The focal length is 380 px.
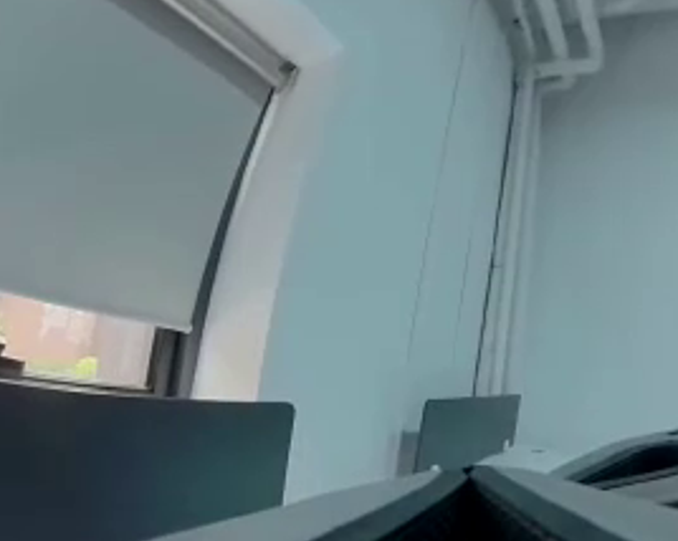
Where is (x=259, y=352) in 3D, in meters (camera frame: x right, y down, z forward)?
(-0.150, 0.150, 0.731)

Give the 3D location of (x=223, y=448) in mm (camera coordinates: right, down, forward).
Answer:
(-188, 267, 582)

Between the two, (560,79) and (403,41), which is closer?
(403,41)

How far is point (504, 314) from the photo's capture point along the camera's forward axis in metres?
1.47

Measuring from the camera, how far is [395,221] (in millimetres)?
1037

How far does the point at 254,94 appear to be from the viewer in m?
0.94

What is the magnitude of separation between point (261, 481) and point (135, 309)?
1.356 ft

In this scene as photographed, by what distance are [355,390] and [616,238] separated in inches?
56.50

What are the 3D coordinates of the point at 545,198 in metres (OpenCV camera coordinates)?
(1.027, -0.388, 1.737)

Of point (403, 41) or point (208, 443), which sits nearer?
point (208, 443)

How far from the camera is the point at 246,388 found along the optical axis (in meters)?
0.73

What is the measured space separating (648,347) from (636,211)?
2.235 feet

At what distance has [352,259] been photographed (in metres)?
0.92

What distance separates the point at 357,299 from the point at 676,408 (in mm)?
1456

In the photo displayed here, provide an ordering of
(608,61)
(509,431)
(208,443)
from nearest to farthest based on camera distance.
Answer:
(208,443), (509,431), (608,61)

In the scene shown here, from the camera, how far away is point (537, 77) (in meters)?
1.71

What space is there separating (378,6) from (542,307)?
141.9cm

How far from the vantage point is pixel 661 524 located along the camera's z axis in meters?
0.05

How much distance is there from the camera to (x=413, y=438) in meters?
1.10

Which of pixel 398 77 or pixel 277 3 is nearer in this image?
pixel 277 3

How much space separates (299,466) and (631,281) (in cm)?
156.5

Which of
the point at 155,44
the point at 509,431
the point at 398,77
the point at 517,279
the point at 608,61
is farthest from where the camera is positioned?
the point at 608,61

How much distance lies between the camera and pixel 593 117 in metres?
1.69
